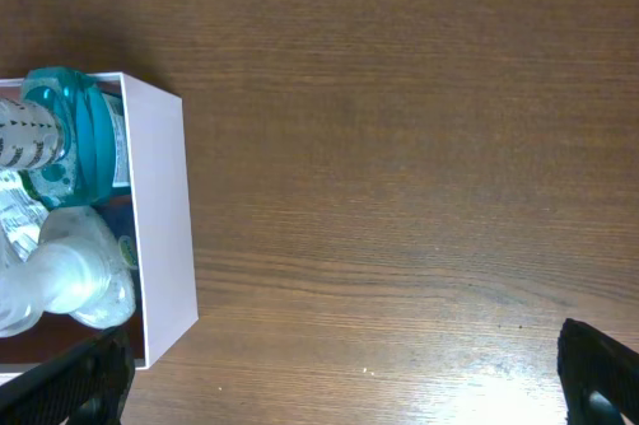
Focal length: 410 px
lateral correction for the teal mouthwash bottle: left
Image-frame vertical shift to point the jaws at the teal mouthwash bottle: up
fingertips to the teal mouthwash bottle along approach axis: 12.2 cm
